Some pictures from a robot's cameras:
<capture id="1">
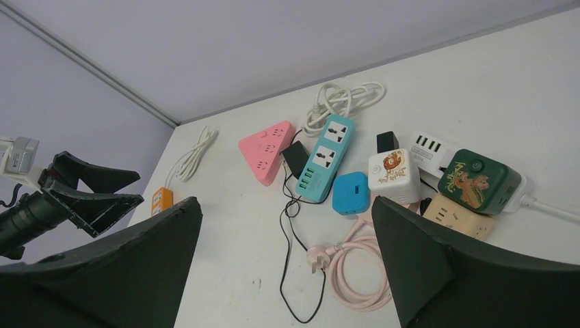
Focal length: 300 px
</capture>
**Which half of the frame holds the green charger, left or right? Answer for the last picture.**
right

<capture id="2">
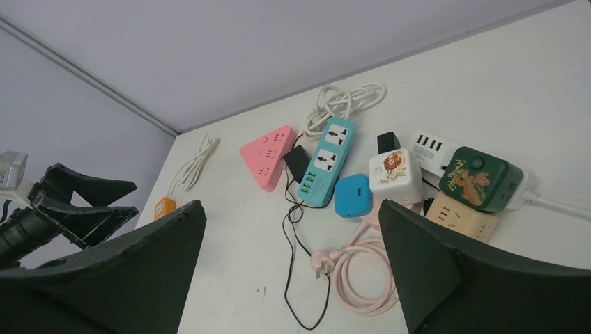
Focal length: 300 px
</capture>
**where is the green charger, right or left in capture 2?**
right

